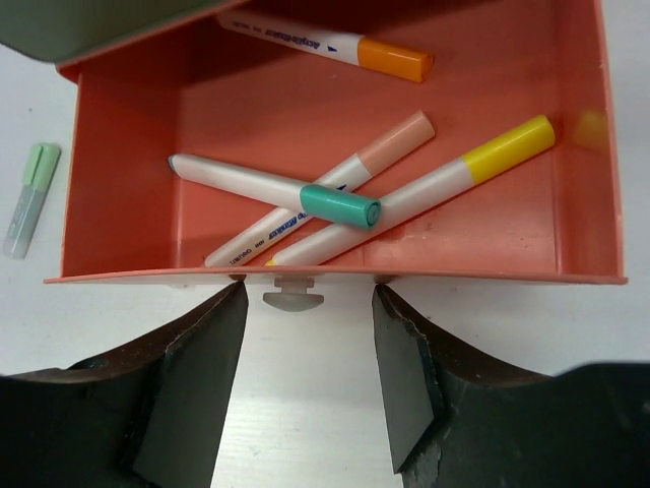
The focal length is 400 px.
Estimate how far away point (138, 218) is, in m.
0.189
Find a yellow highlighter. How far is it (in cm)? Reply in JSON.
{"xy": [529, 139], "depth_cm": 14.4}
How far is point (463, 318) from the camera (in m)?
0.220
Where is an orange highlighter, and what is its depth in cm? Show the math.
Pixel: (407, 63)
Opposite edges: (321, 55), (327, 31)
Span in the image = sqrt((327 - 321)^2 + (55 - 31)^2) = 25 px
True span ≈ 1.1 cm
Depth = focal length * true span / span in the image = 400 * 1.1 / 25 = 17.6 cm
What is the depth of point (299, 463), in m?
0.249
